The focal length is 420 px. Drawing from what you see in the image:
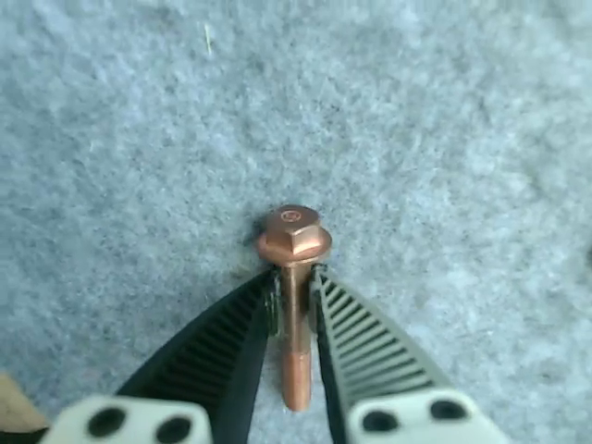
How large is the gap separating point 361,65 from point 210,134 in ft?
0.137

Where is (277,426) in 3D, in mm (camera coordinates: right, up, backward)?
(-7, -75, -152)

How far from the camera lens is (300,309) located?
12.0 cm

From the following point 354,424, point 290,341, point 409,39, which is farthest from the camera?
point 290,341

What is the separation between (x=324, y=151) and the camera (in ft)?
0.363

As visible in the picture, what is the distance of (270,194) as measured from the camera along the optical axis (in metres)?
0.115

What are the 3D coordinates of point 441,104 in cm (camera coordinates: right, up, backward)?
(3.7, 3.0, -10.6)

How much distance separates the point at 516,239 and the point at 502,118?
3.7cm

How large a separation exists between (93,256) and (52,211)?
17 millimetres

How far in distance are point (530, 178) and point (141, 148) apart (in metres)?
0.105

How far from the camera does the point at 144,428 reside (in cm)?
7.0

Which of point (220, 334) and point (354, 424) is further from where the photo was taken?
point (220, 334)

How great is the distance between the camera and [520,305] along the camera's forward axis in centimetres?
13.2

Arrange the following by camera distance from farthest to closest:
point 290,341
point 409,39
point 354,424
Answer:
point 290,341 → point 409,39 → point 354,424

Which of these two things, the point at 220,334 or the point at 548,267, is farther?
the point at 548,267

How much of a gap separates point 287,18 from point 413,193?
5.6cm

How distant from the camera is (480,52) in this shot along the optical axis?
10.2cm

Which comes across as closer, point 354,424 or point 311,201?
point 354,424

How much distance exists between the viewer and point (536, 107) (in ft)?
0.352

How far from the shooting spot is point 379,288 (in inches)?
5.06

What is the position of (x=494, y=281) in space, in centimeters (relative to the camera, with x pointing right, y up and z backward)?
(6.1, -1.8, -12.8)

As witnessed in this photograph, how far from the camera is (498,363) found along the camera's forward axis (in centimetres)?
14.1

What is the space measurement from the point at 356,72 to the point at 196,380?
8.0cm
